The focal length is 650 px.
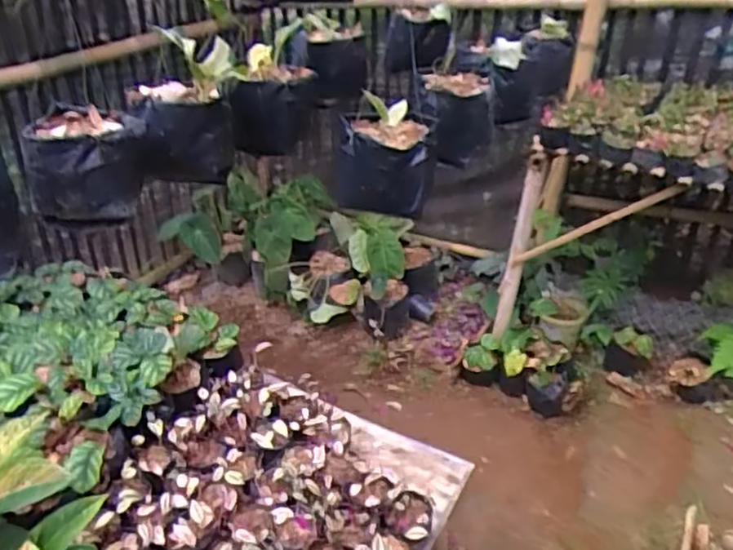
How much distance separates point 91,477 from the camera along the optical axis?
1584mm

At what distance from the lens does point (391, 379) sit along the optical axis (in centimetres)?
294.9

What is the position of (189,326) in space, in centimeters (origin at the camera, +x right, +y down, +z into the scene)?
(-54.1, 15.9, 197.8)

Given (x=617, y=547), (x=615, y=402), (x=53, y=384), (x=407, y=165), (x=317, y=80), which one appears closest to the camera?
(x=407, y=165)

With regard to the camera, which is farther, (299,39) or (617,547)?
(617,547)

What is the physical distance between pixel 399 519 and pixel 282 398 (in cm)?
51.9

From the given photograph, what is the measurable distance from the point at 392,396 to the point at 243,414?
121.5 centimetres

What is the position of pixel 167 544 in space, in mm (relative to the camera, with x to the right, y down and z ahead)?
(-454, 616, 1477)

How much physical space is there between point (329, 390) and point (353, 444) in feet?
3.495

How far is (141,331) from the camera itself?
198.4cm

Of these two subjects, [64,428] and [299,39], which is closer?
[299,39]

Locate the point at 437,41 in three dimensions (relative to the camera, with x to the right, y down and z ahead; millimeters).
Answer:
(163, -539, 1490)

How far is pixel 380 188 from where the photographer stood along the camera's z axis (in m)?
0.971

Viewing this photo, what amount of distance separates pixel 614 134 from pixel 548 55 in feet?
3.653

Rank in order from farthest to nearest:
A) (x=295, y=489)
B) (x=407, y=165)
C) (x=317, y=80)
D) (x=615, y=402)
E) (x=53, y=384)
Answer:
(x=615, y=402) > (x=53, y=384) > (x=295, y=489) > (x=317, y=80) > (x=407, y=165)

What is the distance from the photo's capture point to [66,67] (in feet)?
8.232

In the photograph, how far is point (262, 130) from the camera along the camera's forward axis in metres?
1.137

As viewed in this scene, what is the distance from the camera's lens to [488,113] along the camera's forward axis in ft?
3.665

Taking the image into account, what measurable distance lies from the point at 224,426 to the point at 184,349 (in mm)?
289

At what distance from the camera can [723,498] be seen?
213.0cm

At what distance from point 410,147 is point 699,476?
191.4cm

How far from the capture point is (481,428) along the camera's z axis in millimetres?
2745

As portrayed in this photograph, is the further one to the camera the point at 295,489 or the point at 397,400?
the point at 397,400
